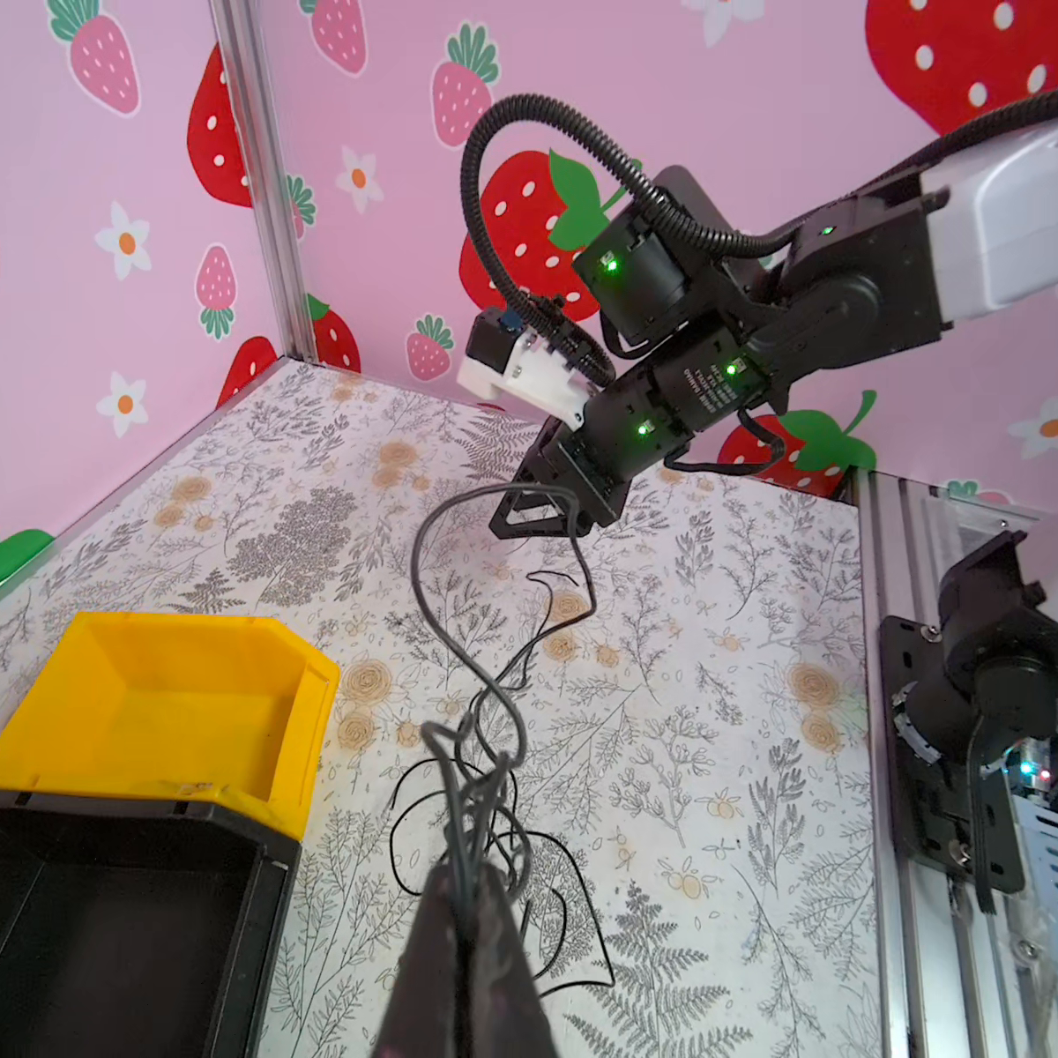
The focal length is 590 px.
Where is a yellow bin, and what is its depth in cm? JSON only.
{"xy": [176, 707], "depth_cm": 45.4}
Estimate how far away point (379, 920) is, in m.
0.361
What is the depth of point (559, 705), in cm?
45.9
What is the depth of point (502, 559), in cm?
56.0
